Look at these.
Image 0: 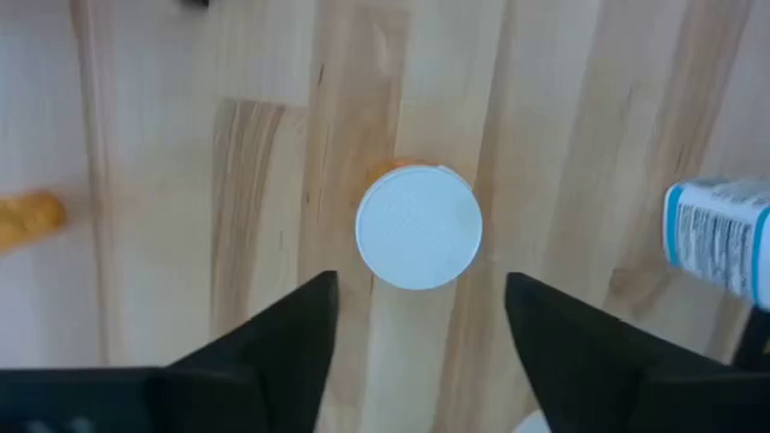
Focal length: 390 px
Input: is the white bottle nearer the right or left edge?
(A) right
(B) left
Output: (A) right
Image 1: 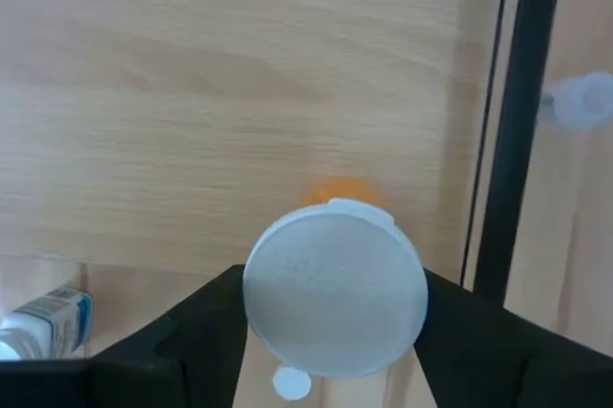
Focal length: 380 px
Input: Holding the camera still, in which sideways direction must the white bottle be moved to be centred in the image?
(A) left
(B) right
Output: (B) right
